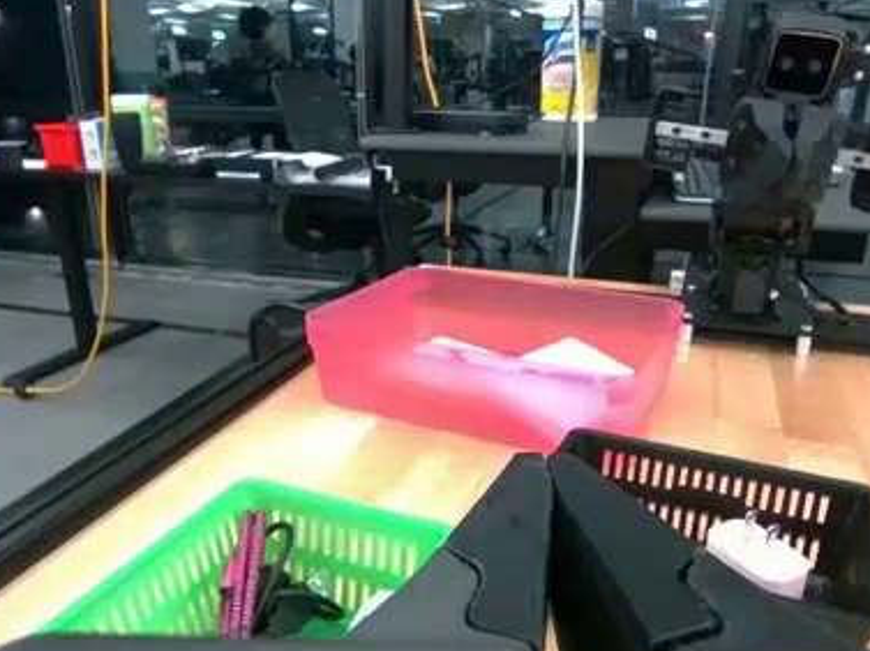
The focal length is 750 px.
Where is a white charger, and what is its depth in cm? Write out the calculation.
Location: (744, 545)
Opposite edges: (718, 524), (804, 582)
Apparent span = sqrt((804 - 718)^2 + (582 - 524)^2) = 104 px
Actual span: about 4.3 cm
Distance = focal length * actual span / apparent span = 750 * 4.3 / 104 = 31.0 cm
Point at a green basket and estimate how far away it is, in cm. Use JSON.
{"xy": [365, 545], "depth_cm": 33.7}
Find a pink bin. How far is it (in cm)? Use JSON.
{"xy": [508, 400], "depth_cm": 50.0}
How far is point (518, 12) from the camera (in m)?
3.22
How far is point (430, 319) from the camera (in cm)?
70.5
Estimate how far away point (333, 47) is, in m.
3.49
